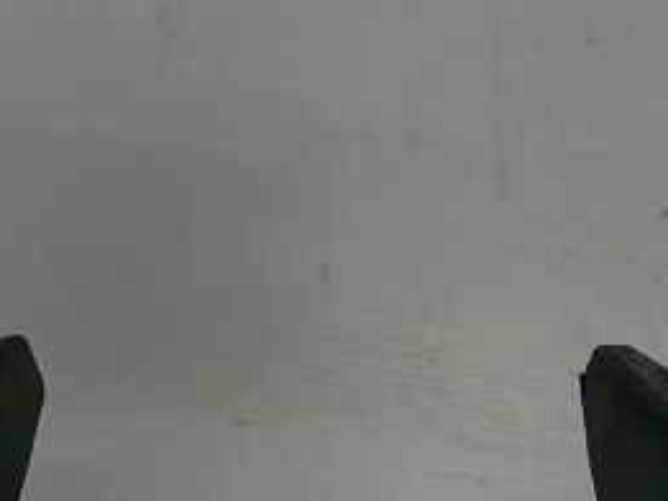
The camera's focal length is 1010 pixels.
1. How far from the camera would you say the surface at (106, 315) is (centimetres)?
31 centimetres
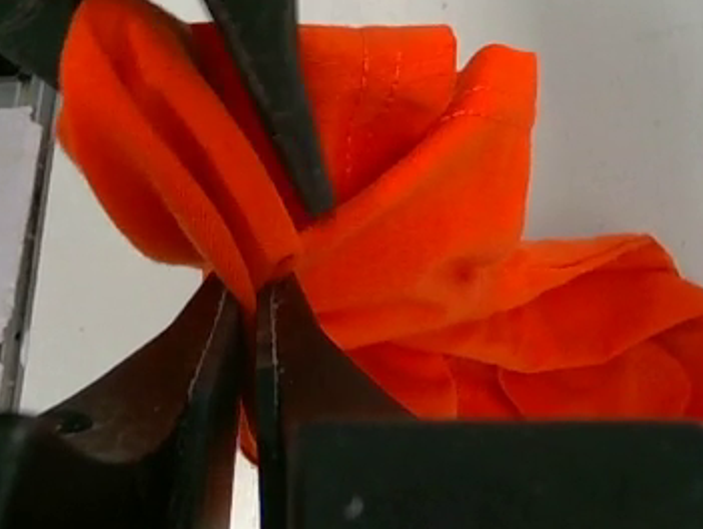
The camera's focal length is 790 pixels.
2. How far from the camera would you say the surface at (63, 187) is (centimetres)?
51 centimetres
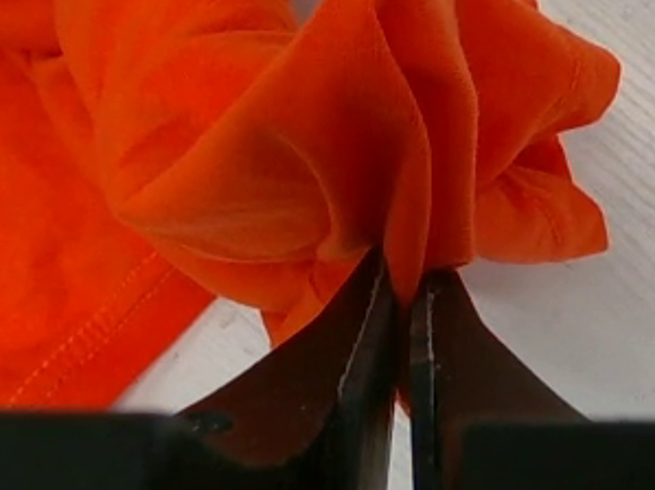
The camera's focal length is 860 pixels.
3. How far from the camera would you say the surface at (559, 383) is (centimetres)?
27 centimetres
